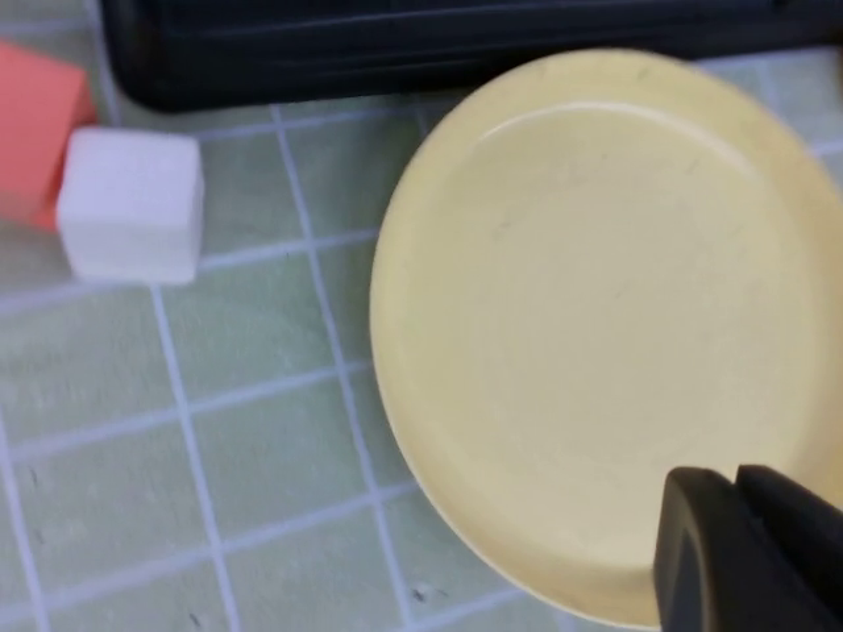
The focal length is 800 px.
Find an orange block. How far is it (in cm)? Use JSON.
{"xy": [33, 133], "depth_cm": 20.0}
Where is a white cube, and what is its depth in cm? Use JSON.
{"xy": [133, 204], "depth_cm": 20.4}
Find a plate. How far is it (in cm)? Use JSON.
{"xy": [593, 303], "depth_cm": 27.1}
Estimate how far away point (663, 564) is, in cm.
11.2
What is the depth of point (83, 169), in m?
0.201
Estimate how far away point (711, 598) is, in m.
0.079
